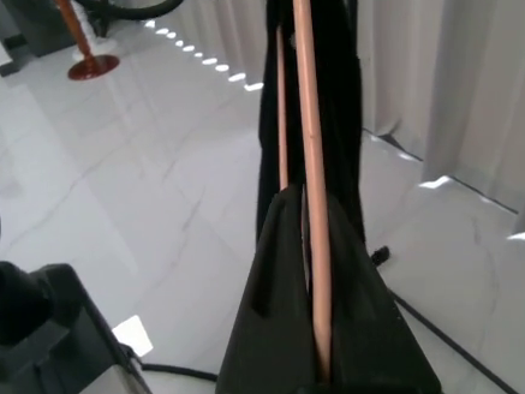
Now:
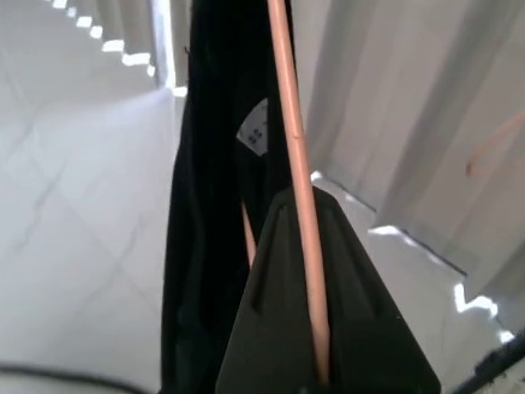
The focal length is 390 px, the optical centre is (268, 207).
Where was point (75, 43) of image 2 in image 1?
[205, 84]
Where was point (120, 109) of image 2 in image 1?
[246, 136]
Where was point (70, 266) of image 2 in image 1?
[214, 280]
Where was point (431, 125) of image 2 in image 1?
out of view
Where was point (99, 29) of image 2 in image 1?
[225, 67]
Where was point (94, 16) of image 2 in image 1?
[219, 56]
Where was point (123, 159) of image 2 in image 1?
[251, 181]
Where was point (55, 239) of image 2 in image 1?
[201, 257]
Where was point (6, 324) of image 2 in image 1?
[167, 331]
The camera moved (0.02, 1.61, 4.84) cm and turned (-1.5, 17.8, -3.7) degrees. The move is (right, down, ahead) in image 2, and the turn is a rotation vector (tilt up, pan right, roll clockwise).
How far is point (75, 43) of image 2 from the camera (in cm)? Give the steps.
Match in image 1: (205, 84)
Lens distortion: small
Without the rotation = (205, 84) rotated by (1.5, -17.8, 3.7) degrees = (78, 51)
Parallax in y = 51 - 43 = 8 px, too small to triangulate
Depth by eye: about 218.6 cm
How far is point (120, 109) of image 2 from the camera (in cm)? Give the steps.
Match in image 1: (246, 136)
Lens distortion: small
Without the rotation = (246, 136) rotated by (1.5, -17.8, 3.7) degrees = (123, 115)
Parallax in y = 115 - 109 = 6 px, too small to triangulate
Depth by eye: about 184.1 cm
